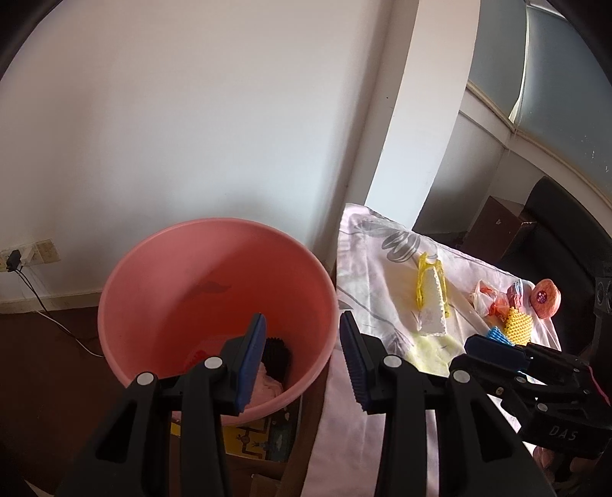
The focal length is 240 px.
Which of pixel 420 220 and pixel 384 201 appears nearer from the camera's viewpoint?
pixel 384 201

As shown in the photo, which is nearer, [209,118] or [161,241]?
[161,241]

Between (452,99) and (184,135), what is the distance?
75.4 centimetres

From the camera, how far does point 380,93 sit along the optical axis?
49.5 centimetres

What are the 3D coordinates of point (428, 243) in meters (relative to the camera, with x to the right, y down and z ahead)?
(0.207, -0.027, 0.356)

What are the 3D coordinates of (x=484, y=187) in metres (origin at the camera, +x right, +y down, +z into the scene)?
(1.257, -0.509, 1.237)

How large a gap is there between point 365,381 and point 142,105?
615 mm

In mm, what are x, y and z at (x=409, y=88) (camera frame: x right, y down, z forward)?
(264, -432, 436)

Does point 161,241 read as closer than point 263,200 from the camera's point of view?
Yes

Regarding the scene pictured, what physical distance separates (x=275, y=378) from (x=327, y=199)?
58.5 centimetres

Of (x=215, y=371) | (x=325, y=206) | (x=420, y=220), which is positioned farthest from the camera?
(x=420, y=220)

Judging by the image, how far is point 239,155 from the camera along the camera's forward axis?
1.777ft

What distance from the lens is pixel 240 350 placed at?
0.292 ft

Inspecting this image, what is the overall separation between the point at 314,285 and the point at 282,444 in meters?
0.26

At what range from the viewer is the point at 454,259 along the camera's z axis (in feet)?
1.16

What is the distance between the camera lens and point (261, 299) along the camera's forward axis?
0.33 meters

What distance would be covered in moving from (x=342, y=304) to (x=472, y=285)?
26.0 cm

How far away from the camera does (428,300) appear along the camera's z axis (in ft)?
0.82

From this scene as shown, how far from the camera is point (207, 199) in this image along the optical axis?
59.1cm

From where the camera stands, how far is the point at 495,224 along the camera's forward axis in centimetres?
67.4

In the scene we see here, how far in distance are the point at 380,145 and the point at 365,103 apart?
0.462 ft

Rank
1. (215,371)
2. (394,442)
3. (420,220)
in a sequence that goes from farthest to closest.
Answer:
(420,220), (215,371), (394,442)

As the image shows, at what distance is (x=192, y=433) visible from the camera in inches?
1.80
